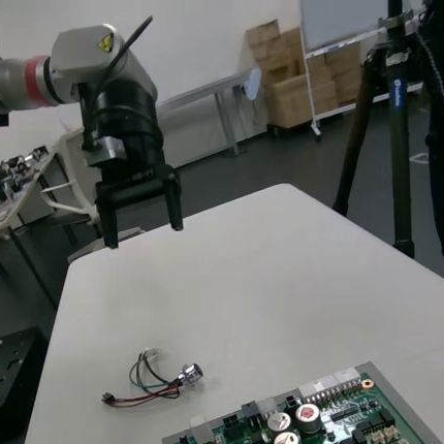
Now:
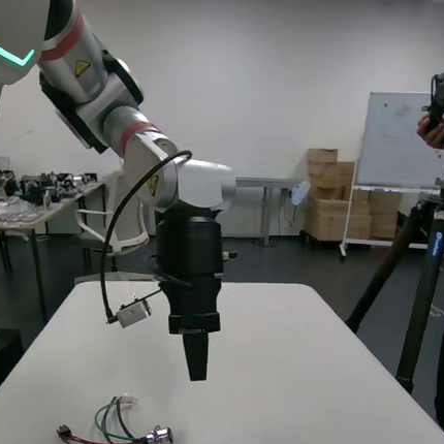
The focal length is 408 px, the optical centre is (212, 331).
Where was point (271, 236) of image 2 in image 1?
[239, 143]
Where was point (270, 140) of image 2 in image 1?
[202, 39]
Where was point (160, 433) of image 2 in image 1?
[189, 370]
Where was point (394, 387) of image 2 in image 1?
[390, 254]
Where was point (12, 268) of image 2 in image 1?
[7, 271]
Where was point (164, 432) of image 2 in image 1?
[192, 368]
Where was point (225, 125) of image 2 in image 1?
[151, 40]
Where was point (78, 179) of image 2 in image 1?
[30, 158]
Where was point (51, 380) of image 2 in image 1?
[80, 359]
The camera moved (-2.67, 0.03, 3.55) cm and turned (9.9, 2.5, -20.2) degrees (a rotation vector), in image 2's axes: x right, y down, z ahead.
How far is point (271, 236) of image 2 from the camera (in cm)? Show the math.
Same point in image 1: (239, 143)
Lens distortion: small
Without the rotation = (239, 143) rotated by (-9.9, -2.5, 20.2) degrees = (268, 238)
Shift in x = 268 − 271 = -3 px, too small to triangulate
Depth by eye ≈ 553.0 cm
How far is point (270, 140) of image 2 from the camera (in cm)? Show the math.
Same point in image 1: (202, 39)
Lens distortion: too large to triangulate
Depth by eye ≈ 504.7 cm
